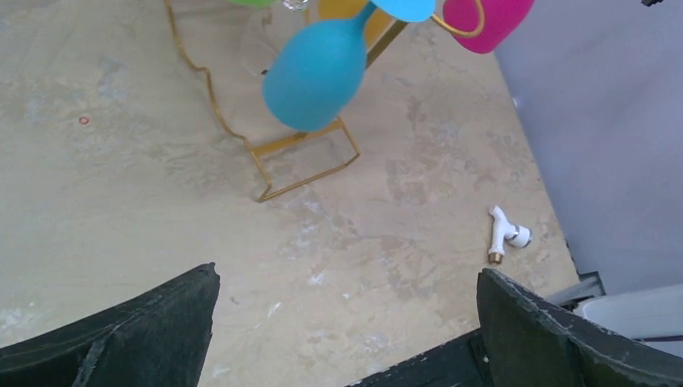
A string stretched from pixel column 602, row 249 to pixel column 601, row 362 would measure 91.4 centimetres.
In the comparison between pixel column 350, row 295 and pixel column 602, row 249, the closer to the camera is pixel column 350, row 295.
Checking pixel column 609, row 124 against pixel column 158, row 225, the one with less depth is pixel column 158, row 225.
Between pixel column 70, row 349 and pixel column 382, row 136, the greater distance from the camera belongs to pixel column 382, row 136.
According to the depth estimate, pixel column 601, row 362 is 6.8 centimetres from the camera.
